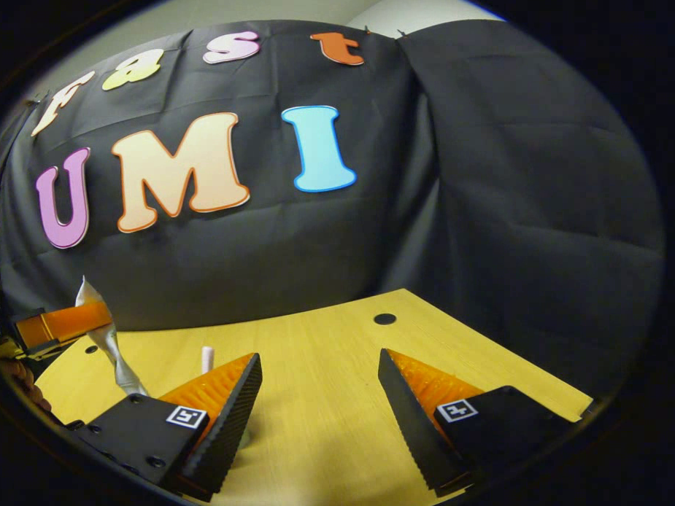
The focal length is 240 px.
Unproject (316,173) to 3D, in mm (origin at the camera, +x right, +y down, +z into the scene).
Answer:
(-54, -243, 593)

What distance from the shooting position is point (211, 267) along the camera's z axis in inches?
20.54

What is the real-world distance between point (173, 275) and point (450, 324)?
665 mm

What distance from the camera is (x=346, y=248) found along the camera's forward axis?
636 millimetres

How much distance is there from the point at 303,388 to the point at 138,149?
2.430ft

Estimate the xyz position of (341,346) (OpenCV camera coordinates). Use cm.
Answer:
(1.1, 20.4, 41.8)

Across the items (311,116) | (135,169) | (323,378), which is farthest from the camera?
(311,116)

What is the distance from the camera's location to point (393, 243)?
695 millimetres

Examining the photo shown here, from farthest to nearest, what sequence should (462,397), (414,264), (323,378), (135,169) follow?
(414,264) > (135,169) > (323,378) > (462,397)

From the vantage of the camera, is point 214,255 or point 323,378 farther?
point 214,255

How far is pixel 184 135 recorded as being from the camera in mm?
454

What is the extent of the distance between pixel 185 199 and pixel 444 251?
792mm

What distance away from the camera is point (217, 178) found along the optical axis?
514mm

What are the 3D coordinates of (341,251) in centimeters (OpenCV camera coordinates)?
(1.0, -0.3, 63.1)

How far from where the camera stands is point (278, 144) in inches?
22.04

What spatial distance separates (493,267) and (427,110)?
631 mm

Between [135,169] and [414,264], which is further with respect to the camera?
[414,264]

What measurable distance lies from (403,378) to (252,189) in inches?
22.55

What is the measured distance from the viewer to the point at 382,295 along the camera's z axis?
630mm

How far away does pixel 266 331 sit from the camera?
19.39 inches

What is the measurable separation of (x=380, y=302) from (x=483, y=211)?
0.421 m

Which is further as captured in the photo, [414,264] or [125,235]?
[414,264]

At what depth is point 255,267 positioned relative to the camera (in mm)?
559
